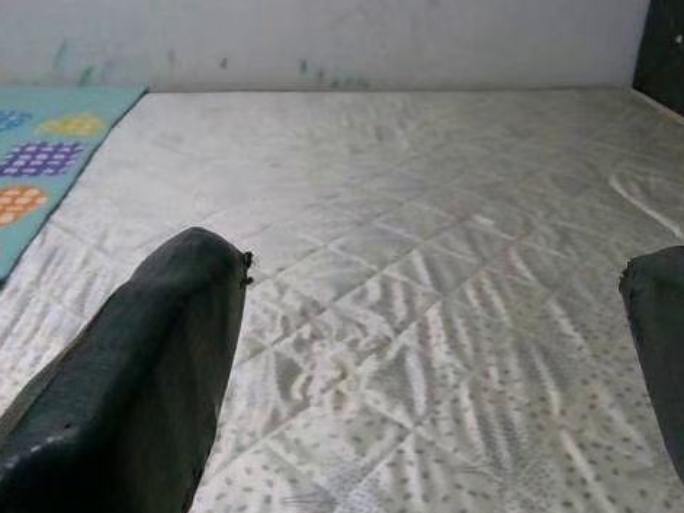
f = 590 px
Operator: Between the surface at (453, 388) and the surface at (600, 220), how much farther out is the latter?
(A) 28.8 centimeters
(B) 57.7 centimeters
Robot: (A)
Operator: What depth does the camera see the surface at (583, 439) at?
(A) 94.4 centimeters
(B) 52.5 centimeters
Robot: (B)
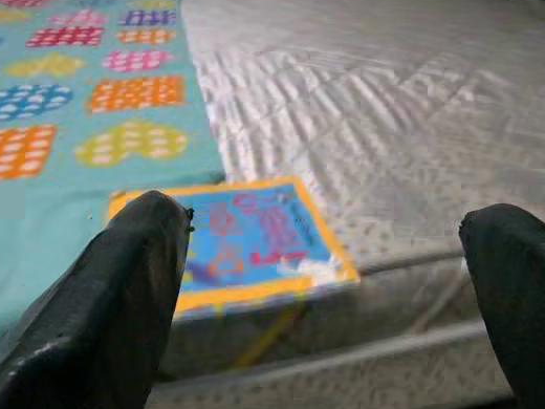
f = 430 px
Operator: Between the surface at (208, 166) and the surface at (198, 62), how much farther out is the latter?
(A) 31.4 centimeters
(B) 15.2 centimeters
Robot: (A)
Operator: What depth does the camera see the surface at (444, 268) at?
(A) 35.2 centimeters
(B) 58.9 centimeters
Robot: (A)
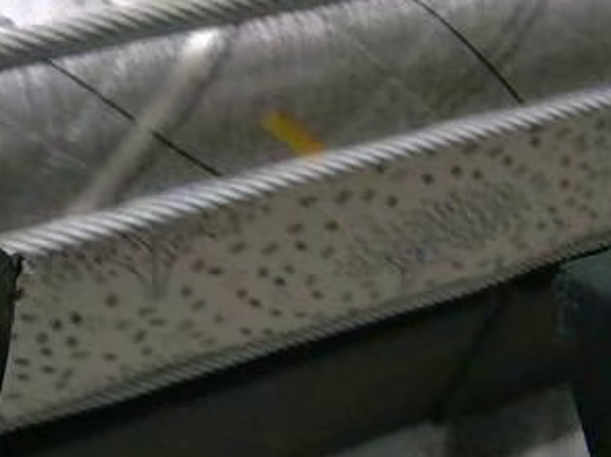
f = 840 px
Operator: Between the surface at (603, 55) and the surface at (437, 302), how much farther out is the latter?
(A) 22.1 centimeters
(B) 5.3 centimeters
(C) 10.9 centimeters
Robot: (C)
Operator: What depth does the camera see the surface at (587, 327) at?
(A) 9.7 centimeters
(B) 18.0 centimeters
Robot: (A)
